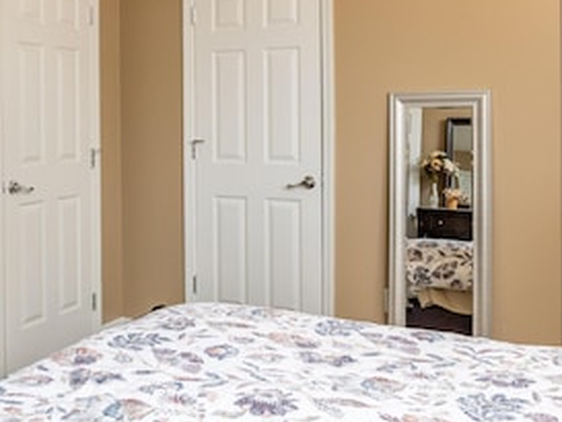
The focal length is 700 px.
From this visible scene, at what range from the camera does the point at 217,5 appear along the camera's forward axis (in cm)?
388

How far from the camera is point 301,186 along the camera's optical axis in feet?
12.6

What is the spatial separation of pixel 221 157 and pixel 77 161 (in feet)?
2.69

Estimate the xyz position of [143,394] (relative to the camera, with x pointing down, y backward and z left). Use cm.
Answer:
(41, -160, 31)

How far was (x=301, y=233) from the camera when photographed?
3874 millimetres

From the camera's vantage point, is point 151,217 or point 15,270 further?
point 151,217

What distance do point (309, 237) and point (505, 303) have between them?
38.2 inches

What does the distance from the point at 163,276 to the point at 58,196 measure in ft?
2.83

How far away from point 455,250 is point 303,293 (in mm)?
812

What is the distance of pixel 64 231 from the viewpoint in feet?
12.2

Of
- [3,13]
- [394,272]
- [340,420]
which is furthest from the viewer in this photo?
[394,272]

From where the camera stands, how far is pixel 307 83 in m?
3.77

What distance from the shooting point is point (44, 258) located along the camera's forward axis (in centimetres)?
357

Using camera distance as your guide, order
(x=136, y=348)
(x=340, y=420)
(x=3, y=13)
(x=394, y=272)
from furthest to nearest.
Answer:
(x=394, y=272), (x=3, y=13), (x=136, y=348), (x=340, y=420)

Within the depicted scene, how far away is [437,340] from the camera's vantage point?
2.16 meters

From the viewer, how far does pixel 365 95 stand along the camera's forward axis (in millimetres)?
3682

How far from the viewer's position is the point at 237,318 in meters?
2.29

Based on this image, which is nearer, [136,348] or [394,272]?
[136,348]

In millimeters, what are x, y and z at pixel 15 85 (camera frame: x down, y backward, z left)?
(-617, -3269, 1316)

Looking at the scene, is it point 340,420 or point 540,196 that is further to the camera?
point 540,196

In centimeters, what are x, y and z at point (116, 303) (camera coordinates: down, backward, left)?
(56, -425, 101)

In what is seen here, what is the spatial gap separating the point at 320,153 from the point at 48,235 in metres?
1.51

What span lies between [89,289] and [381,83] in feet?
6.48
